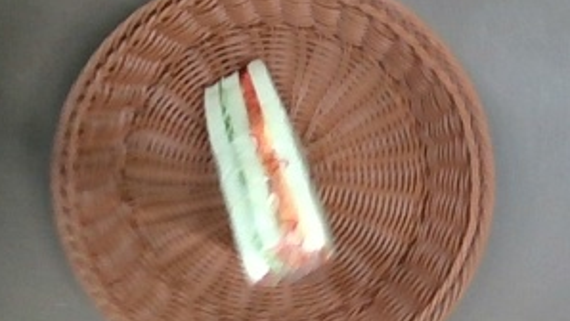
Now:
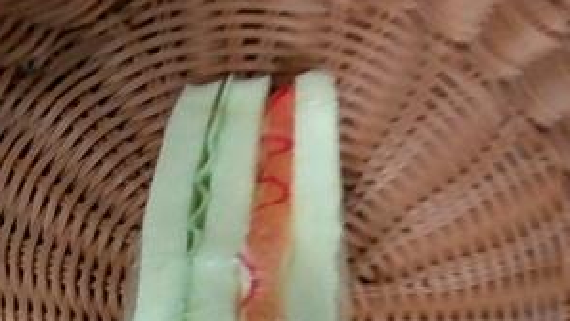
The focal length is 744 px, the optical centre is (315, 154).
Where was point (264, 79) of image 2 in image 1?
[235, 73]
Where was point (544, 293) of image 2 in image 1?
[393, 117]
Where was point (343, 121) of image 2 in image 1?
[275, 77]
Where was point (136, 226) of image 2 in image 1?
[207, 159]
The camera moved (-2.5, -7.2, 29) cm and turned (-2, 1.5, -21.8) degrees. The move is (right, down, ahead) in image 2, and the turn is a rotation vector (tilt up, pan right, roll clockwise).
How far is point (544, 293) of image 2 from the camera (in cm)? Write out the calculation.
Match in image 1: (393, 117)
Lens distortion: small
Corrected for the turn = (393, 117) rotated by (2, -1.5, 21.8) degrees = (387, 120)
Disparity in y = 120 - 293 = -173 px
Pixels from centre = 120 - 154 = -34 px
Depth = (focal length * move down - pixels from centre * move ahead) / disparity = (744 * (-7.2) - (-34) * 29) / (-173) = (-5356.8 - (-986)) / (-173) = -4370.8 / (-173) = 25.3 cm
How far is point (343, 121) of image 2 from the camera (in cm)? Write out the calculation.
Match in image 1: (275, 77)
Lens distortion: small
Corrected for the turn = (275, 77) rotated by (2, -1.5, 21.8) degrees = (292, 38)
Disparity in y = 38 - 121 = -83 px
Pixels from centre = 38 - 154 = -116 px
Depth = (focal length * move down - pixels from centre * move ahead) / disparity = (744 * (-7.2) - (-116) * 29) / (-83) = (-5356.8 - (-3364)) / (-83) = -1992.8 / (-83) = 24.0 cm
